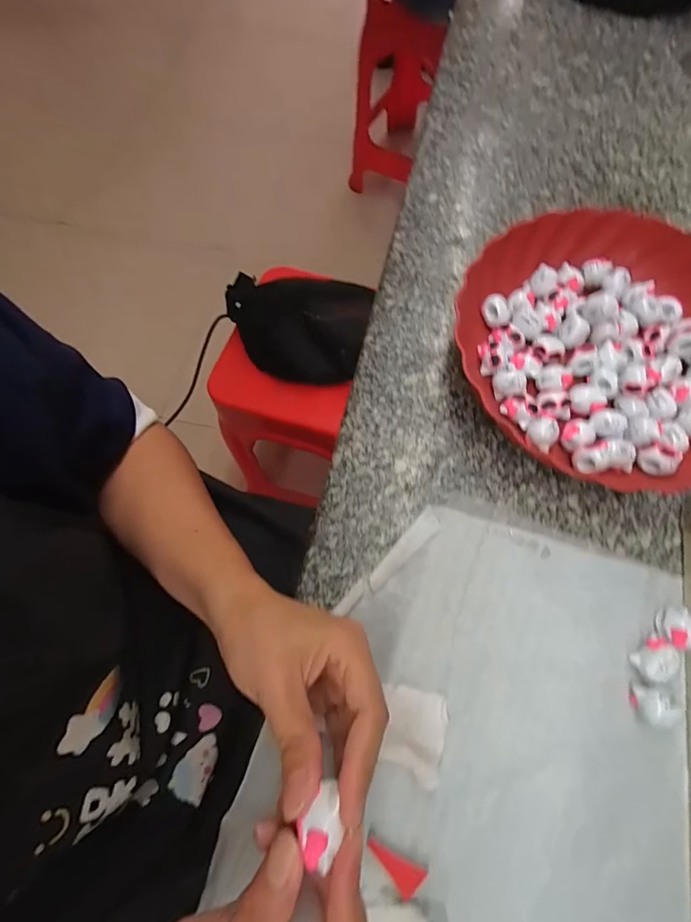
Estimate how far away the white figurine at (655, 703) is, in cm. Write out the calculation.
Edge pixels: (631, 705), (681, 705)
Real size ~ 3.0 cm
Size in pixels = 681 - 631 = 50 px
Focal length ~ 410 px
Depth = focal length * real size / size in pixels = 410 * 3.0 / 50 = 24.6 cm
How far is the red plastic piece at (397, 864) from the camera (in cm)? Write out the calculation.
Edge pixels: (366, 843), (426, 878)
Real size ~ 3.8 cm
Size in pixels = sqrt((426 - 366)**2 + (878 - 843)**2) = 69 px
Depth = focal length * real size / size in pixels = 410 * 3.8 / 69 = 22.6 cm
